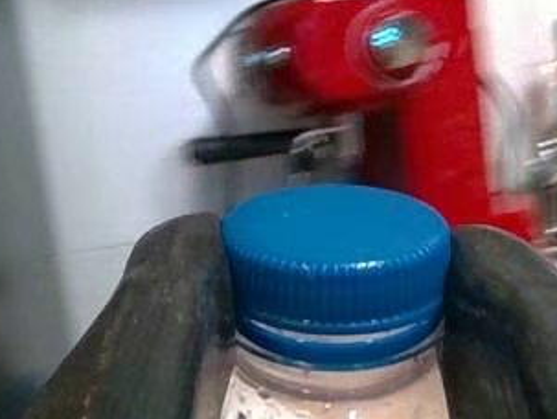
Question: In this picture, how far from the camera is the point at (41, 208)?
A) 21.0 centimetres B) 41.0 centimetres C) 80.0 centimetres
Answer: C

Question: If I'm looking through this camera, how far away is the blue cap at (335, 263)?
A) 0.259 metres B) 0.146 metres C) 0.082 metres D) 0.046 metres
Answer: C

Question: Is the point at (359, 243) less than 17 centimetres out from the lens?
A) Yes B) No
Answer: A

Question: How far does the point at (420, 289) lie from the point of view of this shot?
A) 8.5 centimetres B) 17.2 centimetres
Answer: A

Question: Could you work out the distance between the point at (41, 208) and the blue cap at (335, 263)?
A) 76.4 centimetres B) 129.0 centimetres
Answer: A

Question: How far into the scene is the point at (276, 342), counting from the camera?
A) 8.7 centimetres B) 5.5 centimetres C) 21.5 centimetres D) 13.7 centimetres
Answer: A

